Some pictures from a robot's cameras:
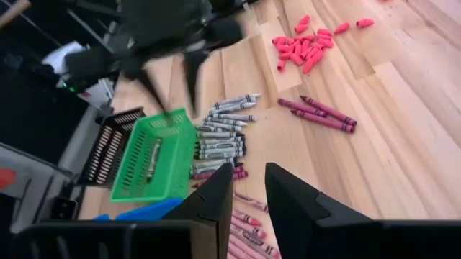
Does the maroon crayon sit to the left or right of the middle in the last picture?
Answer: right
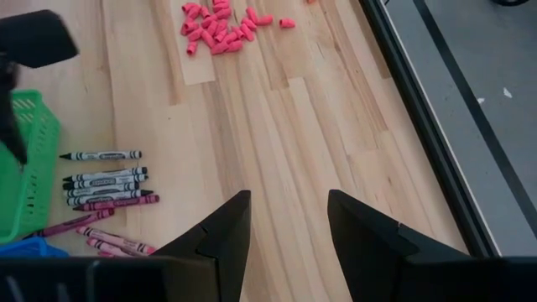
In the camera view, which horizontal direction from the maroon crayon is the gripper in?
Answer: right
